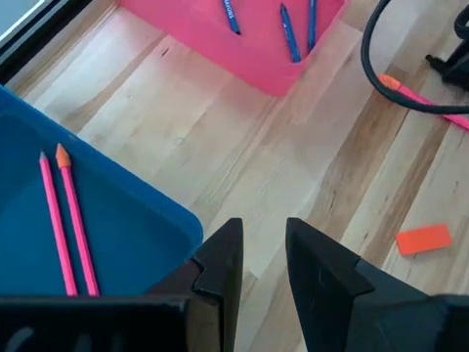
- Would the red-orange eraser get closer to the centre if the camera's view shifted right?
= yes
- To measure how far the red-orange eraser is from the gripper, holding the tape's zero end at the red-orange eraser, which way would the tape run as seen from the camera, left or right?
= left
